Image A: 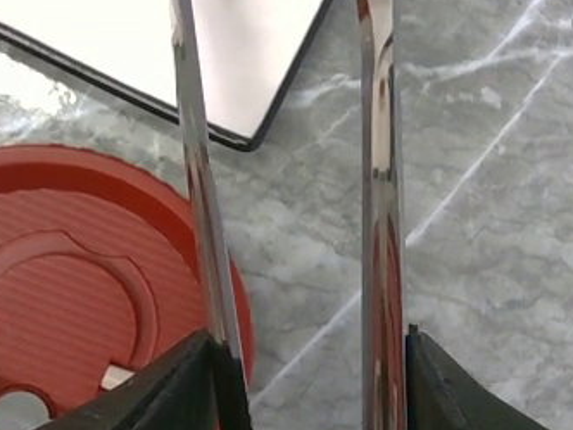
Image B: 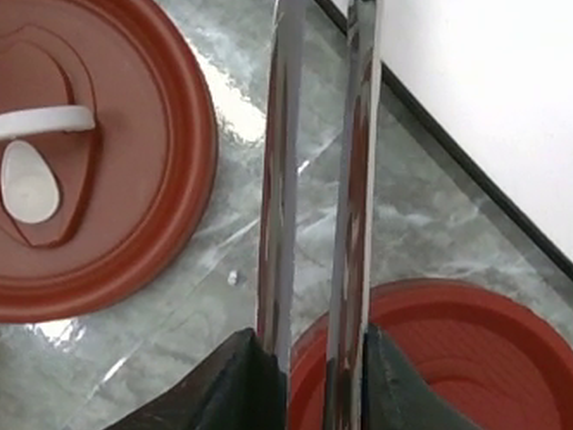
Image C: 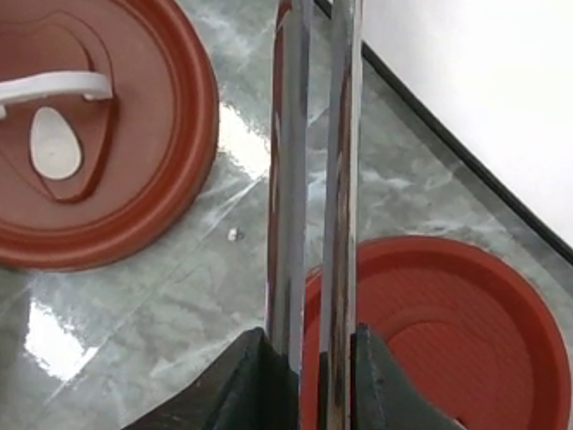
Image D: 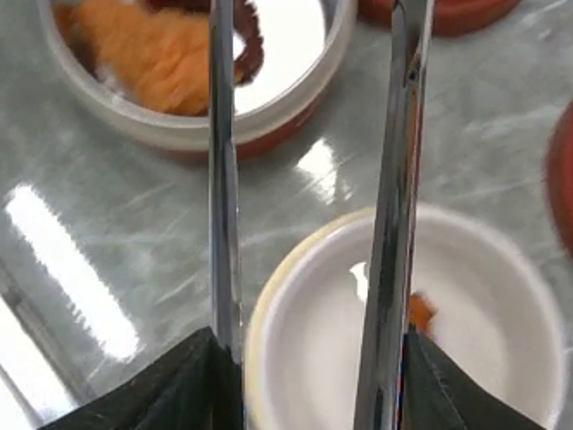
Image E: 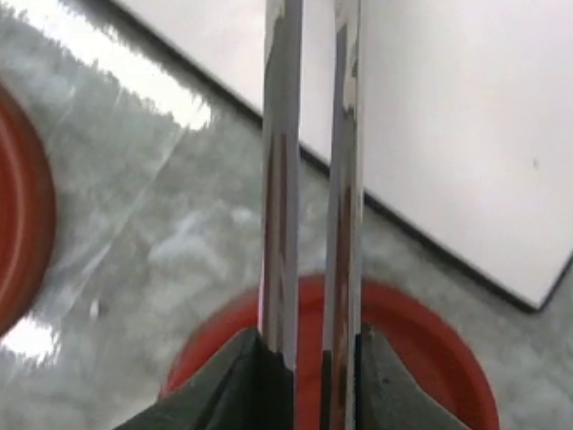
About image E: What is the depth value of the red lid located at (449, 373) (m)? roughly 0.218 m
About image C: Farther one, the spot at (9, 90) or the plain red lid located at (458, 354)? the plain red lid located at (458, 354)
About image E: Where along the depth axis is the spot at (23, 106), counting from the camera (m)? roughly 0.221 m
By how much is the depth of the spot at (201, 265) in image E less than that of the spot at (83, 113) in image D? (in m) 0.076 m
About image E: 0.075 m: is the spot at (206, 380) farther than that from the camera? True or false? true
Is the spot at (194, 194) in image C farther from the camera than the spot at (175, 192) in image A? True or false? true
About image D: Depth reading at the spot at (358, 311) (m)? roughly 0.273 m
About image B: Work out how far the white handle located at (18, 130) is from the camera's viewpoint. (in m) roughly 0.179 m
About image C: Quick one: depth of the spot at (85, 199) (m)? roughly 0.243 m
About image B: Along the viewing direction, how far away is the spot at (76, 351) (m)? roughly 0.226 m
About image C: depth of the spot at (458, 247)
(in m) roughly 0.241 m
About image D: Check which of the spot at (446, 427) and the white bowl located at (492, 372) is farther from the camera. the white bowl located at (492, 372)
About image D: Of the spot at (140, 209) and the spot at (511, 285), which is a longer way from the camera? the spot at (140, 209)
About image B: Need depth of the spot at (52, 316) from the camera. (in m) roughly 0.209 m
